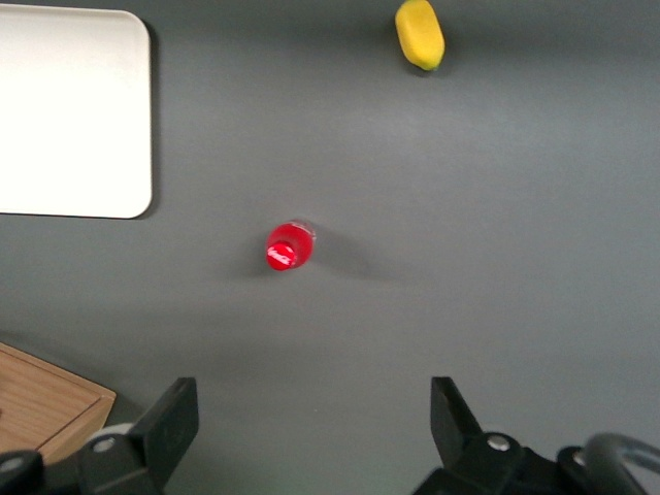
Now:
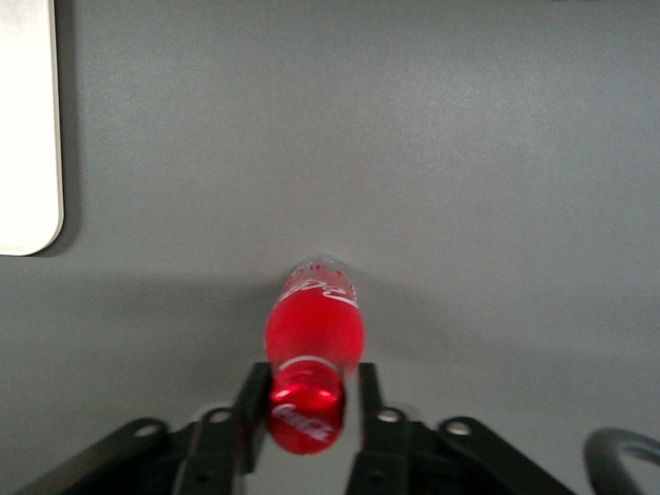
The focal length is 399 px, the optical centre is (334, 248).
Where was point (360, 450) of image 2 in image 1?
on the gripper
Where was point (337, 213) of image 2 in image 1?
[298, 193]
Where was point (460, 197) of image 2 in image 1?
[364, 184]
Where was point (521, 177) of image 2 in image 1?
[396, 173]
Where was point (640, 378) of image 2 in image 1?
[465, 282]
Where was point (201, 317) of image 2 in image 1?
[224, 251]
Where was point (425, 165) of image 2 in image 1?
[344, 167]
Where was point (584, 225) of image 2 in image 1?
[431, 198]
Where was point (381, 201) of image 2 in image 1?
[321, 186]
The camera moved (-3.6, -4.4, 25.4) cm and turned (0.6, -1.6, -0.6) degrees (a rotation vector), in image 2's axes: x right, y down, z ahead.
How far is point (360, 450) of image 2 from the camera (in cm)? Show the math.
Match in image 1: it moves with the camera, so can't triangulate
Estimated depth ≈ 8.5 cm
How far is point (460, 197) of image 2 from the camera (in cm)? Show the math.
Match in image 1: (364, 184)
Lens distortion: small
With the camera's turn undone = (364, 184) rotated by (-0.6, 1.6, 0.6) degrees = (376, 188)
Shift in x = 376 - 460 = -84 px
Pixels from centre = 376 - 334 = 42 px
Depth = (focal length × move right - pixels from centre × move ahead) / shift = (399 × (-3.6) - 42 × 25.4) / (-84) = (-1436.4 - 1066.8) / (-84) = -2503.2 / (-84) = 29.8 cm
